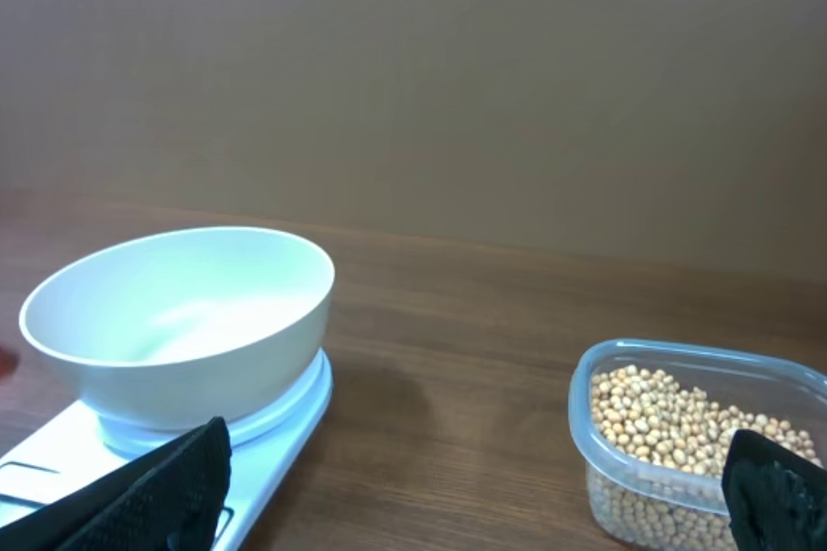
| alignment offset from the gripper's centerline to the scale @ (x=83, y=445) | left 22.9 centimetres; down 14.5 centimetres |
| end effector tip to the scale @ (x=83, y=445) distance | 31.0 centimetres |
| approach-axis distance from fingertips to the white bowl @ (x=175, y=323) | 24.3 centimetres |
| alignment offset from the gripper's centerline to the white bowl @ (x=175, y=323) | left 21.9 centimetres; down 11.9 centimetres |
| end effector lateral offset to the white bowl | left 21.9 centimetres |
